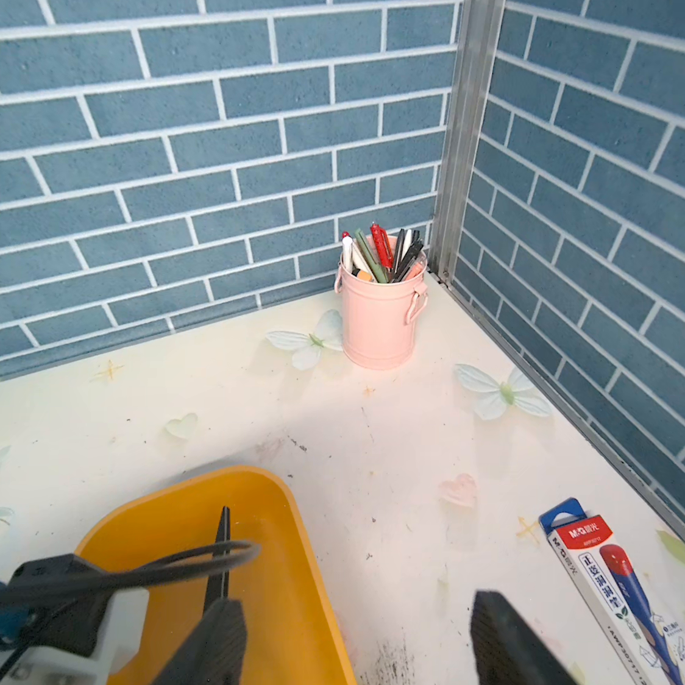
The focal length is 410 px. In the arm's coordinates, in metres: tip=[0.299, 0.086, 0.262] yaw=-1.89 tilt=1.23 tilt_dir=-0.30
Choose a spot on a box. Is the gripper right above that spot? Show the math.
Box: at (294, 606)
Where the gripper would land: below the picture
Gap right in the picture ≈ -0.052 m
Gap up in the picture ≈ 0.075 m
Picture right, in the arm's axes = (cos(yaw), sin(yaw)) = (cos(-1.89), sin(-1.89)) = (-0.314, -0.949)
Picture up, in the arm's axes = (-sin(yaw), cos(yaw)) = (0.949, -0.314)
Move = gap right × picture right + gap up × picture up = -0.052 × (-0.314, -0.949) + 0.075 × (0.949, -0.314) = (0.088, 0.026) m
Target = tip + move = (0.299, 0.086) + (0.088, 0.026) = (0.387, 0.112) m
Distance to move = √(0.088² + 0.026²) = 0.092 m
Lined up (within 0.02 m)? 0.092 ≥ 0.02, so no
